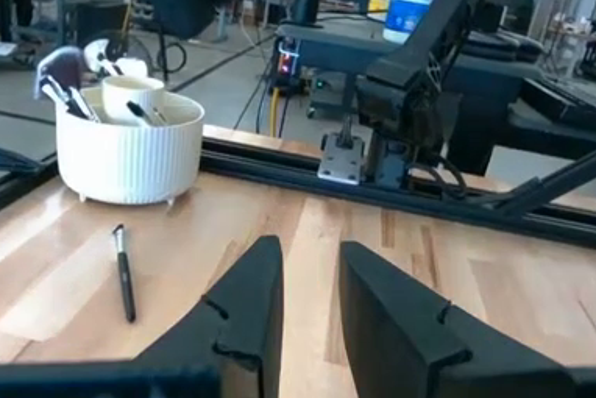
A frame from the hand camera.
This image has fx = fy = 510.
Would a 200mm advance of the TCP along its approach vector fall short of the cup located at (144, 91)?
Yes.
sideways move needed to align with the cup located at (144, 91), in millimetres? Count right as positive.
-136
